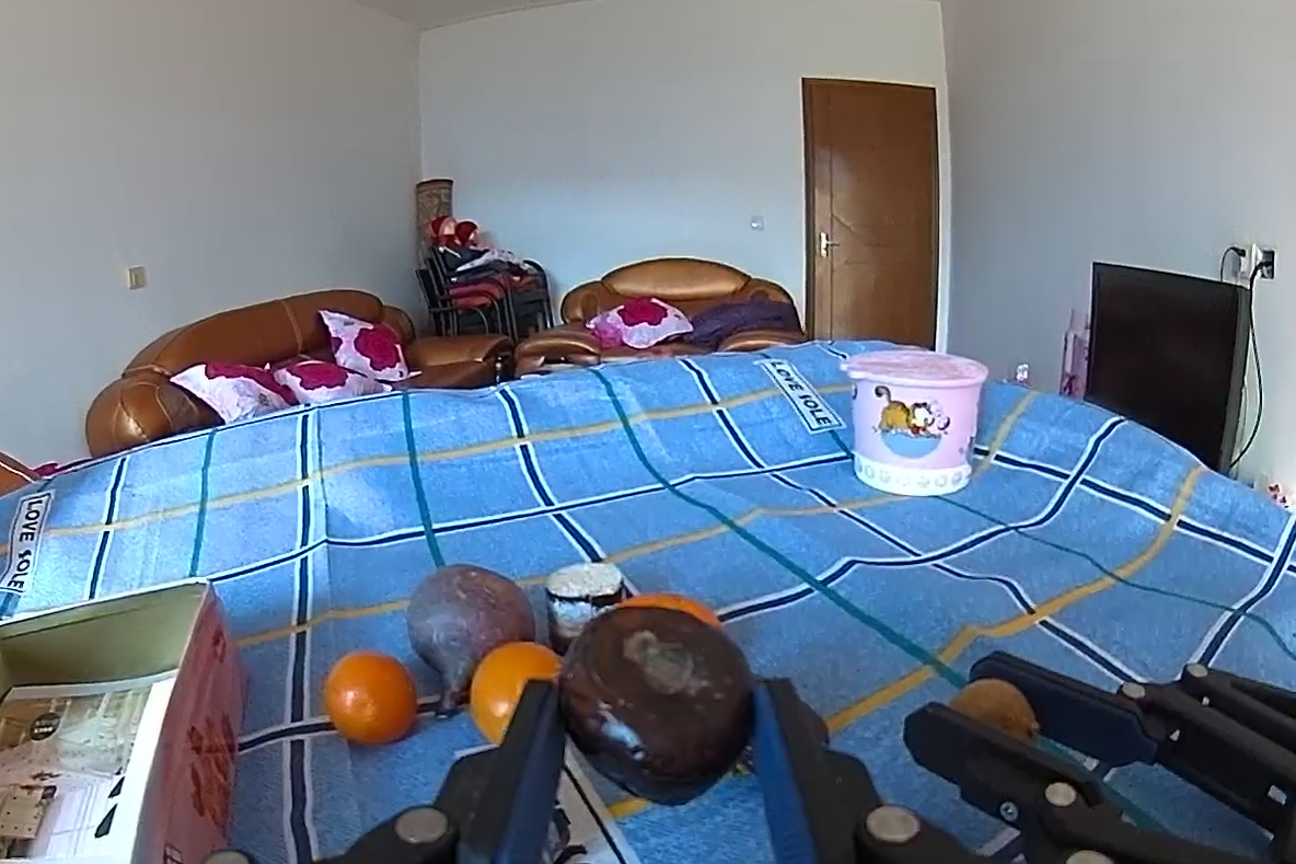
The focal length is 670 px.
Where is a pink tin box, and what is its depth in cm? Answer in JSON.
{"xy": [916, 405], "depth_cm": 40.0}
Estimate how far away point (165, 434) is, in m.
1.850
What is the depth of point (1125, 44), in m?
1.597
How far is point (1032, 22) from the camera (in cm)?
218.8
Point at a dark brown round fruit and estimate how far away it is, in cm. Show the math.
Location: (655, 687)
Edges: (567, 654), (745, 746)
Size in the image = sqrt((745 - 567)^2 + (746 - 654)^2) = 200 px
True size: about 3.5 cm
Distance = focal length * true size / size in the image = 670 * 3.5 / 200 = 11.7 cm
